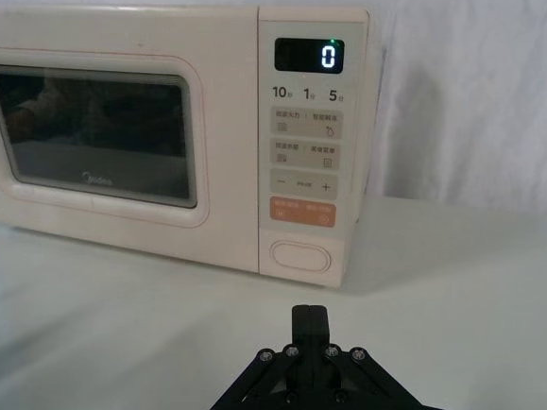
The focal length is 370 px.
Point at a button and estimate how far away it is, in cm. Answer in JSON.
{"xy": [296, 255], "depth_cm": 35.0}
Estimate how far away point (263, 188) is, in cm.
33.2
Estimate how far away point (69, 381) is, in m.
0.268
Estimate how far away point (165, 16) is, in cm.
29.4
